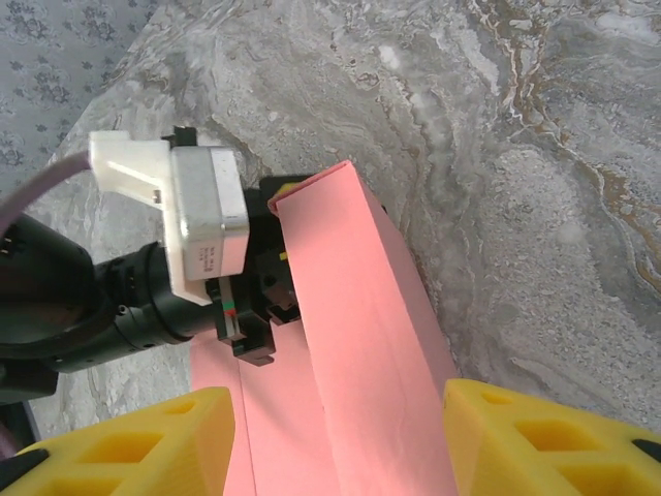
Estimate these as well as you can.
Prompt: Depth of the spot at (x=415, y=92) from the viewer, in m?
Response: 0.299 metres or so.

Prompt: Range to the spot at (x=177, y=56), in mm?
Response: 497 millimetres, roughly.

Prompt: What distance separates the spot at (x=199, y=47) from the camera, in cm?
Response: The spot at (x=199, y=47) sits about 47.9 centimetres away.

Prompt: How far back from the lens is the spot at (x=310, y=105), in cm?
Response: Close to 35.0 centimetres.

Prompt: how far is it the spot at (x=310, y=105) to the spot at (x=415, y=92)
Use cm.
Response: I get 9.6 centimetres.

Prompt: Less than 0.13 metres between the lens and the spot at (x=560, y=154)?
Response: No

